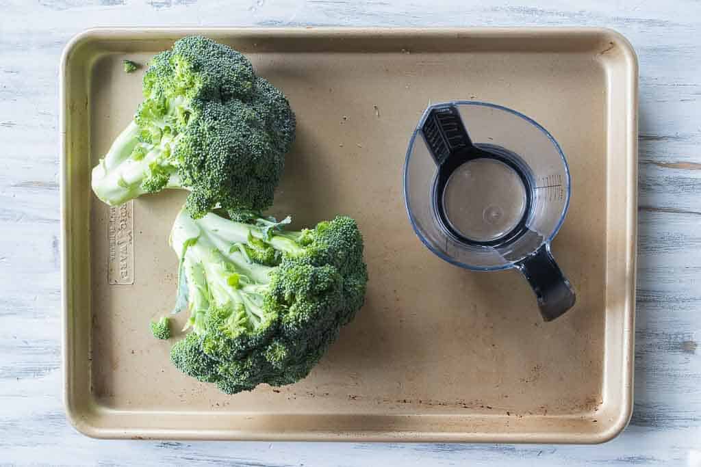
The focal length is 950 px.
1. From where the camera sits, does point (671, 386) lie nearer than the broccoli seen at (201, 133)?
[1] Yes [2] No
2
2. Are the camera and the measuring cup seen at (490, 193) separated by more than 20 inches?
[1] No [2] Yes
2
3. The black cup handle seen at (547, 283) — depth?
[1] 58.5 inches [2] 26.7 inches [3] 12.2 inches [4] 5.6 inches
2
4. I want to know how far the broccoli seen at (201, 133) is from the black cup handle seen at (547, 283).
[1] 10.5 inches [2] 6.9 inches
1
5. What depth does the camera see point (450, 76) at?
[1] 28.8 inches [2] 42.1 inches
1
